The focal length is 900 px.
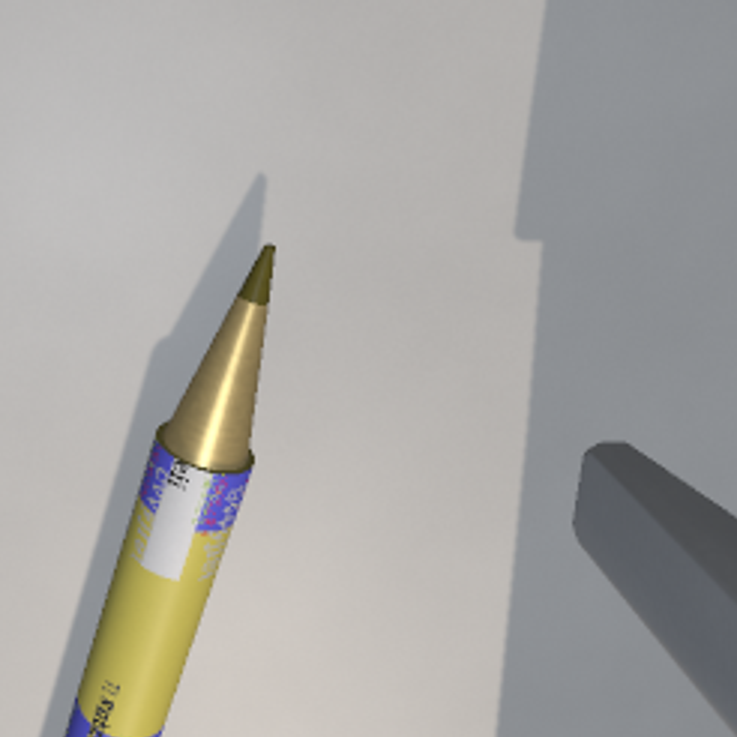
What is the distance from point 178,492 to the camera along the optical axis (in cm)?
14.6

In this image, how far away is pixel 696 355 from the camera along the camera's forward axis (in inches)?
6.92

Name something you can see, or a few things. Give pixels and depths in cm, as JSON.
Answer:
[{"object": "marker", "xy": [160, 585], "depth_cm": 15.1}]

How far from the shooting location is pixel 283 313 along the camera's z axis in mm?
155

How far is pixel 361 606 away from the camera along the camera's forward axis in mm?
183

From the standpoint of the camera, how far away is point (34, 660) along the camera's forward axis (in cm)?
17.3

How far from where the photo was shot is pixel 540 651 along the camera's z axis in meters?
0.197
